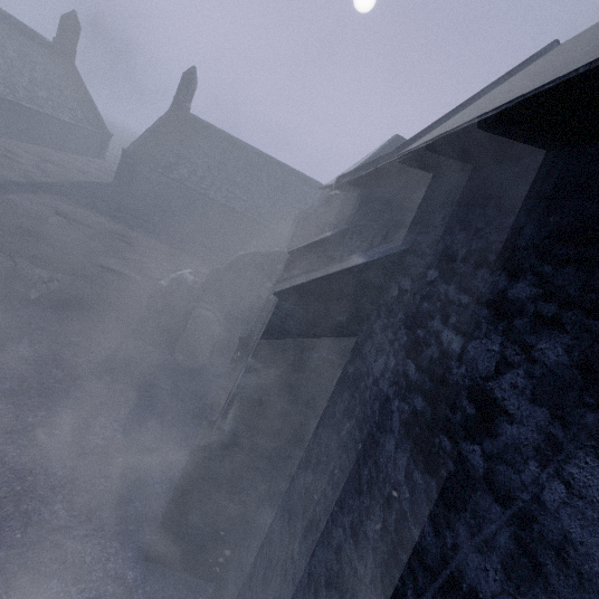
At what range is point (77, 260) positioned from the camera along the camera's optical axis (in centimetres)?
1445

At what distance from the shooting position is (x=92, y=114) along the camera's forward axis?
42.2 meters

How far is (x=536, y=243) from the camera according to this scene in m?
2.17

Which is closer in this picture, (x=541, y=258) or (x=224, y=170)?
(x=541, y=258)

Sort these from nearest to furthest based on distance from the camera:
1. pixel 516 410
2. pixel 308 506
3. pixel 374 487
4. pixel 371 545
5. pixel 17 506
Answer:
1. pixel 516 410
2. pixel 371 545
3. pixel 374 487
4. pixel 308 506
5. pixel 17 506

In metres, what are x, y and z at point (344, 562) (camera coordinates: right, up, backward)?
(0.33, -1.91, -2.50)

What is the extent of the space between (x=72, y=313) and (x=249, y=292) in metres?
5.41

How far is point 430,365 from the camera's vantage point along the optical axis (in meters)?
2.63

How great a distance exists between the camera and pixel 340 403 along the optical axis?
398 cm

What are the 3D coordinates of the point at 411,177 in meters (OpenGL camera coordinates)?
(1.62, 1.75, -5.23)

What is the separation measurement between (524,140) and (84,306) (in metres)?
12.4

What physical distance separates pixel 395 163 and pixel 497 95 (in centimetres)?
564

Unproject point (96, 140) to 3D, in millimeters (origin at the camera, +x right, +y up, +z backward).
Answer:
(-23629, 18441, -42618)

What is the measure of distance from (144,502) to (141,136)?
3580cm

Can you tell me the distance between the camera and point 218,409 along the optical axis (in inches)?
377

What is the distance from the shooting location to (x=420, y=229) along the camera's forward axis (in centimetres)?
408

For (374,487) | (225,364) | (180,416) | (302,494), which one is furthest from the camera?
(225,364)

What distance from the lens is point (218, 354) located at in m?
12.7

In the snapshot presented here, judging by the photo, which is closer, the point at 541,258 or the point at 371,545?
the point at 541,258

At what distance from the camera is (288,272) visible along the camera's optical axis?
28.2ft

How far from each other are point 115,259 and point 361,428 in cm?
1627

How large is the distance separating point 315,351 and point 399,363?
155cm
